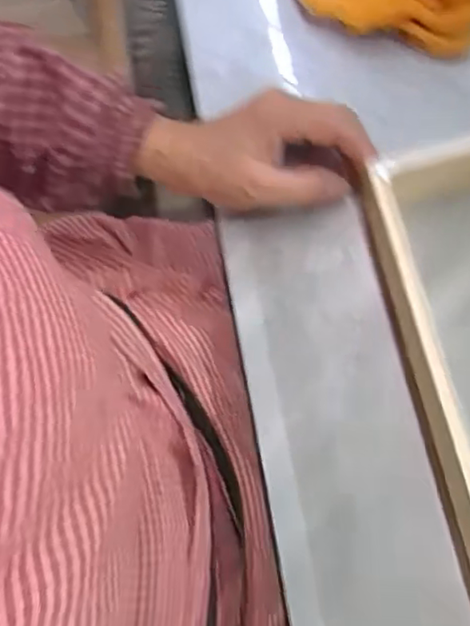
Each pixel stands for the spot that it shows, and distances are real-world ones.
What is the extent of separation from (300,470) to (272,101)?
20.6 cm

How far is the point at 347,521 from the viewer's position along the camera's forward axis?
12.65 inches

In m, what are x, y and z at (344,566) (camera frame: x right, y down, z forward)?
(0.056, 0.120, 0.319)

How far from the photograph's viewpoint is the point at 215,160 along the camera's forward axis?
0.324 m

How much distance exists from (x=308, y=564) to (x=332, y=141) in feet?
0.719

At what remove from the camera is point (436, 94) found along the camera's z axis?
37.7 centimetres

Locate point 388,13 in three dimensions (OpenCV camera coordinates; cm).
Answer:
(10.6, -20.8, 36.2)

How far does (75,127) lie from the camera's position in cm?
31.1

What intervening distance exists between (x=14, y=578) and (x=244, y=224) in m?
0.235

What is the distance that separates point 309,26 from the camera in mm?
392

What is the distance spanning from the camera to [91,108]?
0.307 m

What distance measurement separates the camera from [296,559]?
1.062ft

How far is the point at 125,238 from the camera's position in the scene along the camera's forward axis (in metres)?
0.443

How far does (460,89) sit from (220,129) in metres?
0.178

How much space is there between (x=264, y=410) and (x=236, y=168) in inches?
5.37

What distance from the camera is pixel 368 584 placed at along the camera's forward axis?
0.317 m

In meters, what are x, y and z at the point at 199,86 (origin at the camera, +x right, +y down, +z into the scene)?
(-0.027, -0.169, 0.407)
